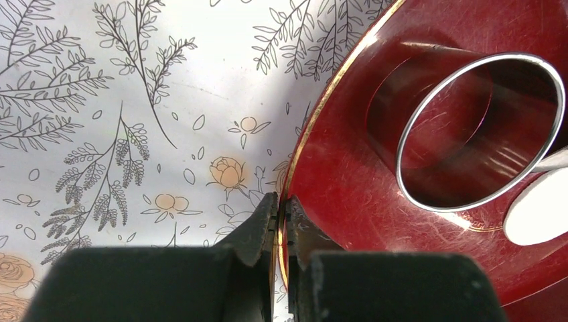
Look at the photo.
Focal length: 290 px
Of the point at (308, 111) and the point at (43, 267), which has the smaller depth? The point at (308, 111).
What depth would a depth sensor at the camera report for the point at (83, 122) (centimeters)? 13.0cm.
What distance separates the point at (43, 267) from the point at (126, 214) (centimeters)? 6.5cm.
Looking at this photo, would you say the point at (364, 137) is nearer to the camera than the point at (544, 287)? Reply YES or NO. YES.
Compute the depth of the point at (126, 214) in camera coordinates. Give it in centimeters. 15.7cm.
